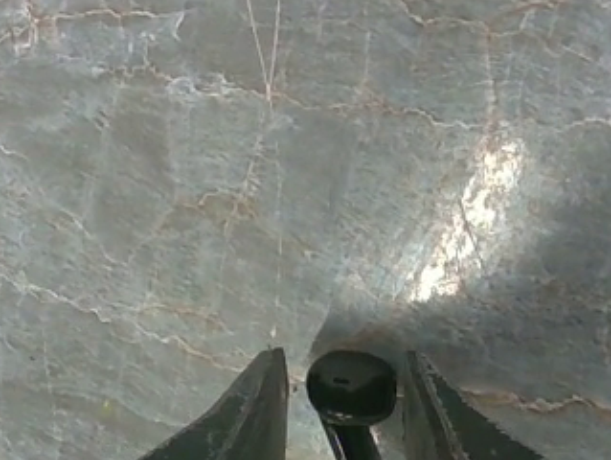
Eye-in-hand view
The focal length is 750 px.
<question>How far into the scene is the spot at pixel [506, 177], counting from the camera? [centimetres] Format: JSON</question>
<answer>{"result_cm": 14.1}</answer>
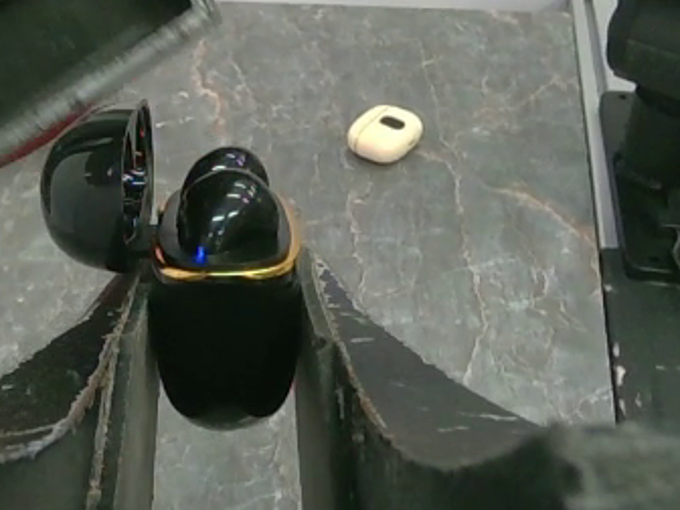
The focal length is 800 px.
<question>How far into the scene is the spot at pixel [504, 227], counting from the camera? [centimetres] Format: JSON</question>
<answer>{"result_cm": 52.5}</answer>
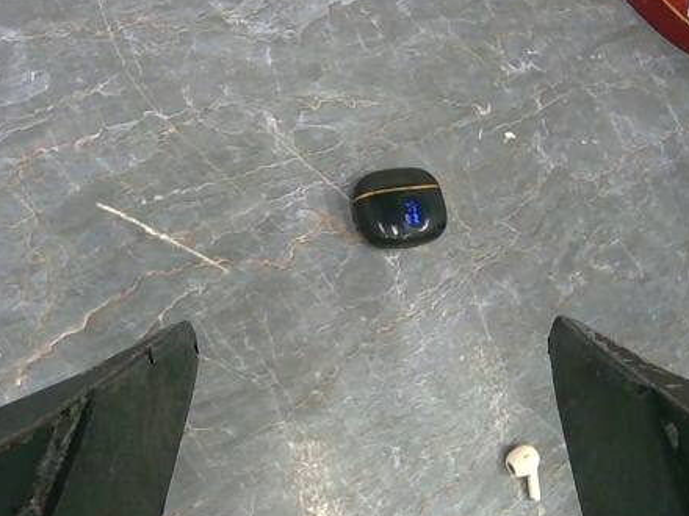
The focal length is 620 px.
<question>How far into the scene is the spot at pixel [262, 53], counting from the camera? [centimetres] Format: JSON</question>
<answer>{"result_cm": 35.2}</answer>
